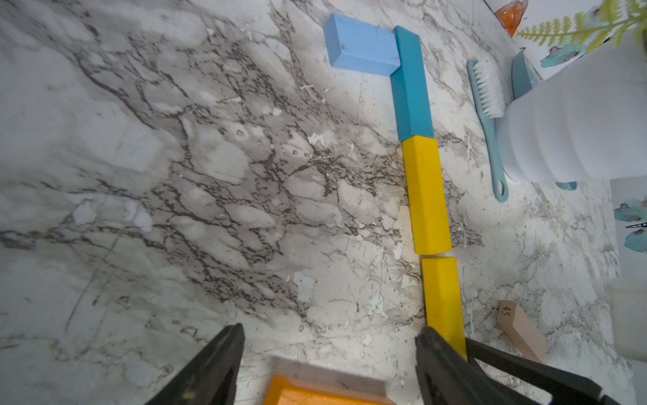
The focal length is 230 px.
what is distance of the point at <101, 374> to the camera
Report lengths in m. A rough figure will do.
About 0.09 metres from the camera.
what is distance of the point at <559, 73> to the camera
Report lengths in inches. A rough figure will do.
Estimated at 9 inches.
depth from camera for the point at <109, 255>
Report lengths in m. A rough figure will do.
The depth is 0.10 metres.
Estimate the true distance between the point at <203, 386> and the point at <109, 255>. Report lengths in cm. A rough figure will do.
They're about 7 centimetres apart.
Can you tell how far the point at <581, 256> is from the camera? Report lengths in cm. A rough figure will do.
Approximately 38 centimetres.
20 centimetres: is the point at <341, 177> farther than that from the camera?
no
